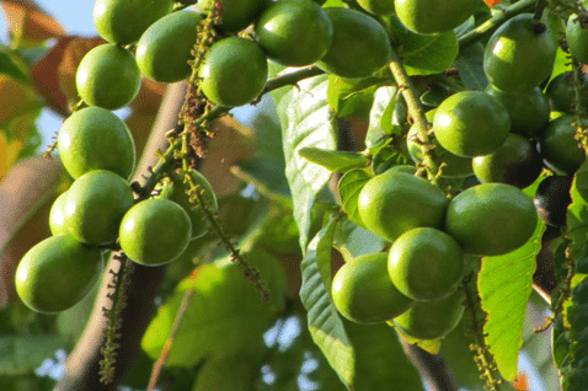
Q1. Judge whether the green fruit near x=491, y=219 lies more than 30 centimetres away from the camera. Return a boolean.
A1. true

Q2. Ranking the round green fruit near x=57, y=273 and the green leaf near x=305, y=134 by distance from the camera, which comes out farther?
A2. green leaf

Q3. Depth to the point at x=90, y=71, please. Measure in cm.
A3. 60.5

Q4. Camera-to-point at x=128, y=230 range in cm?
A4. 56.4

Q5. How far away from the viewer does the point at x=94, y=224 sit in cm?
A5. 57.1

